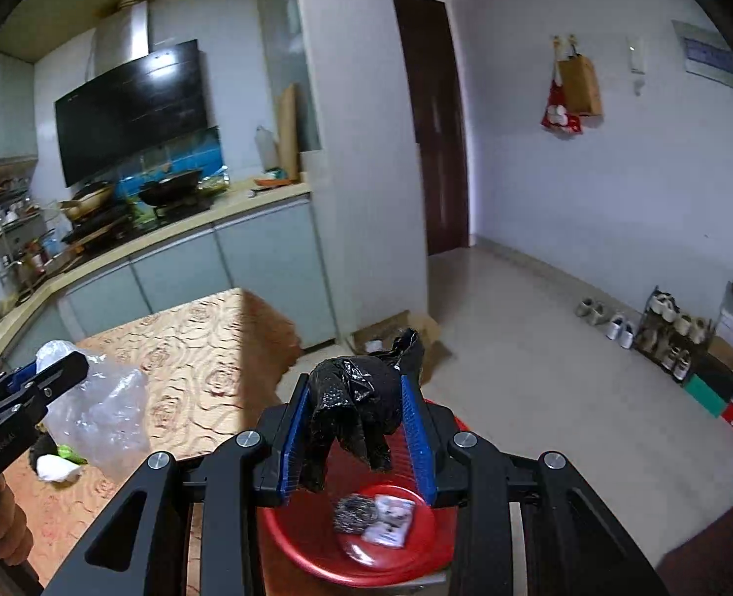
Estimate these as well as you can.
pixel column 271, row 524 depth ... 0.193 meters
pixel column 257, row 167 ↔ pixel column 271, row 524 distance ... 1.626 meters
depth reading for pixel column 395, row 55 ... 0.746 meters
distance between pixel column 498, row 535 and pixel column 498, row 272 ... 2.072 meters
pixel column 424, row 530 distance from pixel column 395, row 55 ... 1.169 meters
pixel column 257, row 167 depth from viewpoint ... 1.454 meters
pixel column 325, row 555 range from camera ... 0.222 meters
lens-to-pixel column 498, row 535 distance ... 0.042 meters
